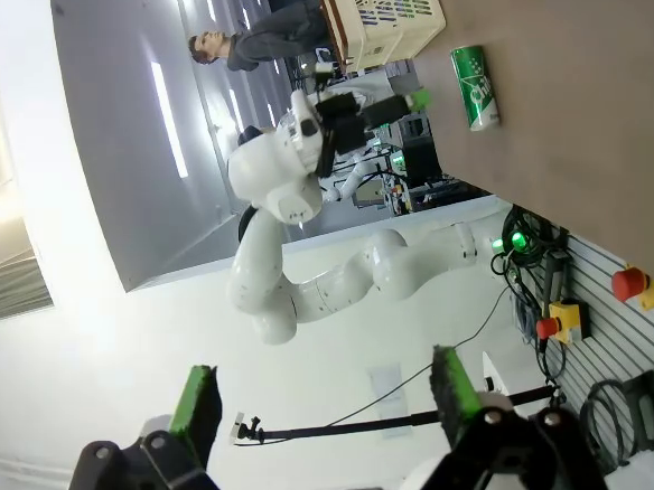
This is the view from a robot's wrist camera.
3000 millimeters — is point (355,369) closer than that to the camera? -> yes
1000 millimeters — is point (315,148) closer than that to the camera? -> yes
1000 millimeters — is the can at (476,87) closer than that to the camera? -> yes
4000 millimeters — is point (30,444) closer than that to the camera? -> yes
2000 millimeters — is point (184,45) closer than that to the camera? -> no
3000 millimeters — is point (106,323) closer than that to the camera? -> yes
